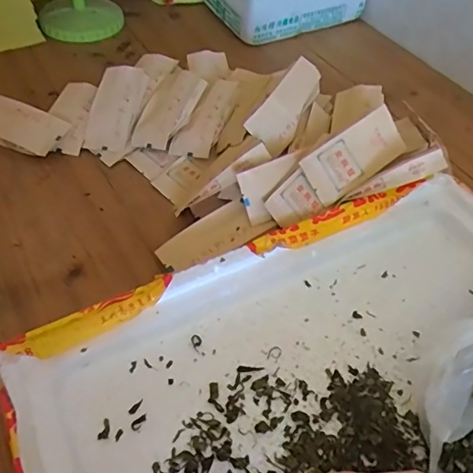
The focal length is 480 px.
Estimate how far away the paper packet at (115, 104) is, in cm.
57.6
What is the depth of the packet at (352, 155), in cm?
47.6
